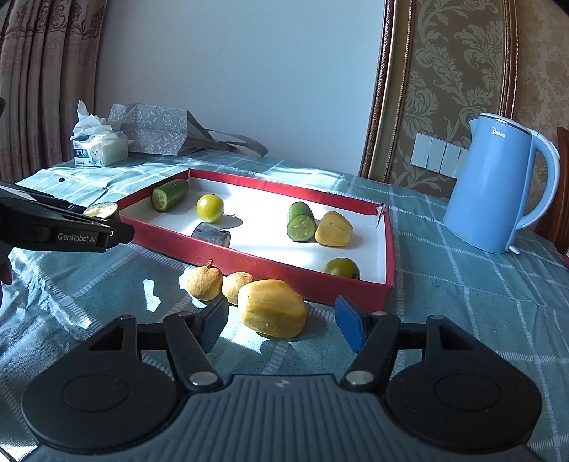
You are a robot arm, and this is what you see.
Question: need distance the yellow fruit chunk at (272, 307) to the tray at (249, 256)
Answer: 54mm.

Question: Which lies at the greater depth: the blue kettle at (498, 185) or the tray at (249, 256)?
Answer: The blue kettle.

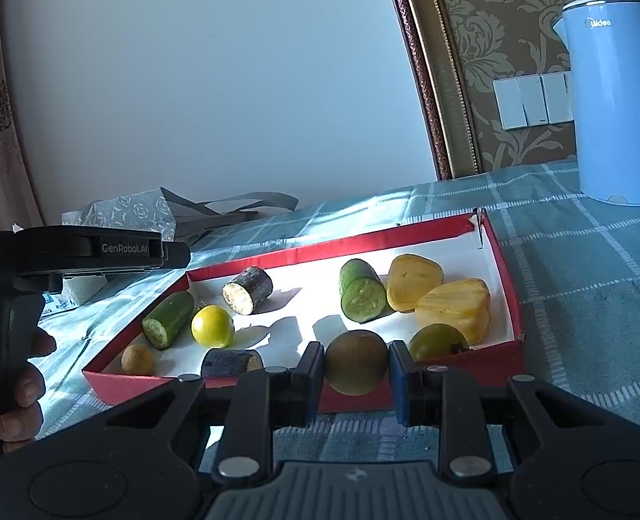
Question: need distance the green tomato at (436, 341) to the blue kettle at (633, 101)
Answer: 345mm.

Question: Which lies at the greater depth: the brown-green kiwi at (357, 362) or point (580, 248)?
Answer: Point (580, 248).

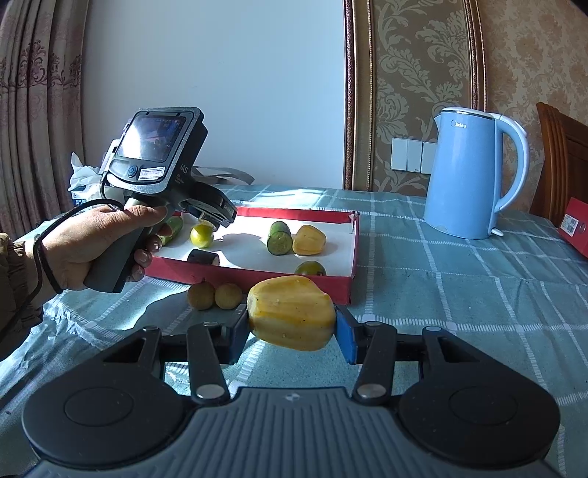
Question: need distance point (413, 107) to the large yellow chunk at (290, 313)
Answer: 729mm.

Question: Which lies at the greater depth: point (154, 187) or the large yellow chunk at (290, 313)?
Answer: Point (154, 187).

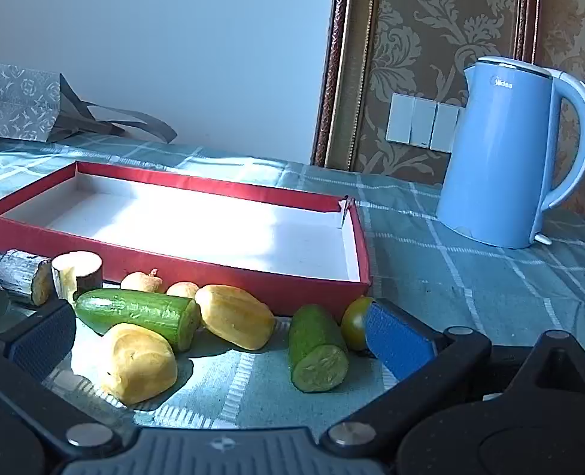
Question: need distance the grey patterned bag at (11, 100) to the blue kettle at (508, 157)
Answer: 747mm.

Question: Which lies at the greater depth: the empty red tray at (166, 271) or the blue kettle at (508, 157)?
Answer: The blue kettle.

